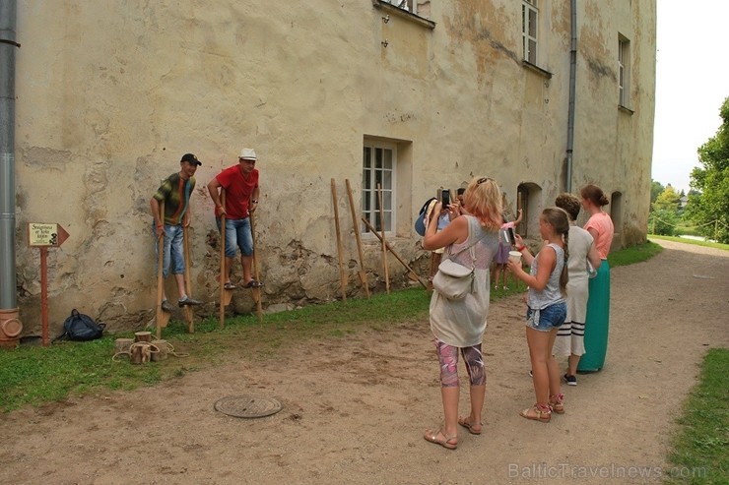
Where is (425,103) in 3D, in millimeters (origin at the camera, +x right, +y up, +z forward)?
(996, 2283, 9602)

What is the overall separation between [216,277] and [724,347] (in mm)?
5873

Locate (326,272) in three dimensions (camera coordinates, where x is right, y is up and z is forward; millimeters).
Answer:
(-528, -411, 8125)

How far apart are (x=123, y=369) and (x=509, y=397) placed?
3.22m

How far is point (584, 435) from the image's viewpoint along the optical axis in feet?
13.0

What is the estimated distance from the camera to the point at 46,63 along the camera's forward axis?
5.49 m

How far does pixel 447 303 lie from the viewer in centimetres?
367

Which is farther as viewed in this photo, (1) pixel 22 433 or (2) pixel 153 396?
(2) pixel 153 396

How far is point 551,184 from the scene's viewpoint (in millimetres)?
13594

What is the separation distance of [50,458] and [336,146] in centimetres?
562

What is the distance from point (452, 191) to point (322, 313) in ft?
12.9

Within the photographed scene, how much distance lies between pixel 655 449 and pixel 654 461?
0.21m

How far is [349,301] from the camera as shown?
328 inches

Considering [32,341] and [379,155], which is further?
[379,155]

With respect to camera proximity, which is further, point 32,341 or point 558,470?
point 32,341

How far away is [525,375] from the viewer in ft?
17.7

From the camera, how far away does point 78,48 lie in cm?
566

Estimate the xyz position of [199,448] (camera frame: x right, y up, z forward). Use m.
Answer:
(-1.00, -1.25, 3.54)

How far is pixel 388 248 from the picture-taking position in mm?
9016

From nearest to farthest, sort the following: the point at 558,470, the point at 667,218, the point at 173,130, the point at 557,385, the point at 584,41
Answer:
1. the point at 558,470
2. the point at 557,385
3. the point at 173,130
4. the point at 584,41
5. the point at 667,218

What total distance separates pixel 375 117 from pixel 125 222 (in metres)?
4.11

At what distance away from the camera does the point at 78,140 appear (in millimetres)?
5684

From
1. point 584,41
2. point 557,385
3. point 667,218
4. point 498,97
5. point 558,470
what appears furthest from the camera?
point 667,218
